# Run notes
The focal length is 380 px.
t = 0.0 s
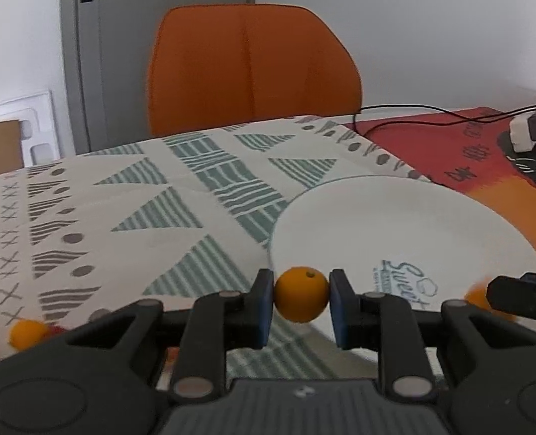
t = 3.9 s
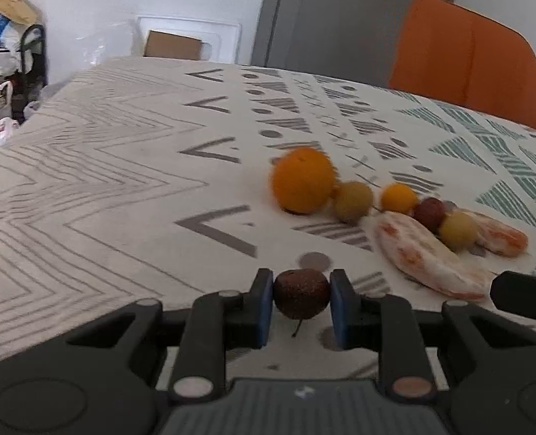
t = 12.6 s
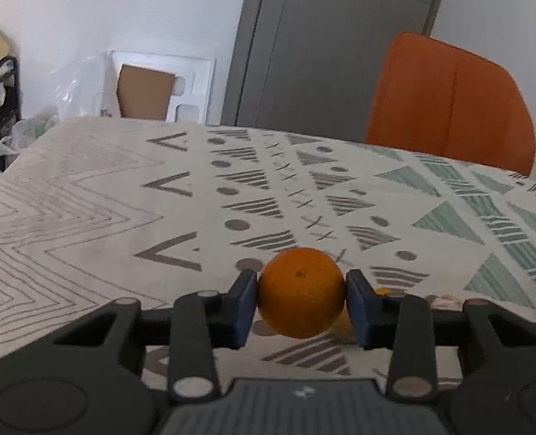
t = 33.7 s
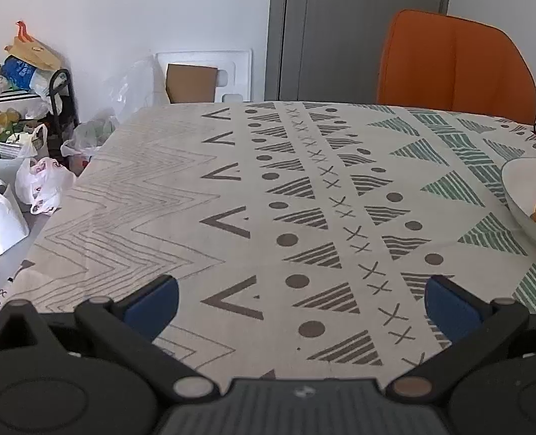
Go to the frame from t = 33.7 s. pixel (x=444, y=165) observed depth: 43.4 cm
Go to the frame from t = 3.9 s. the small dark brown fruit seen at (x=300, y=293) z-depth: 13.2 cm
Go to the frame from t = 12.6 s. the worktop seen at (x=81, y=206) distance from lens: 25.9 cm
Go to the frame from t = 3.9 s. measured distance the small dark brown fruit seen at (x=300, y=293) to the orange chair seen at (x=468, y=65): 81.8 cm
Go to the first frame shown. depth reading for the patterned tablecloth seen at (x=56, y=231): 29.1 cm
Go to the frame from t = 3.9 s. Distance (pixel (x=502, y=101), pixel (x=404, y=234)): 76.2 cm
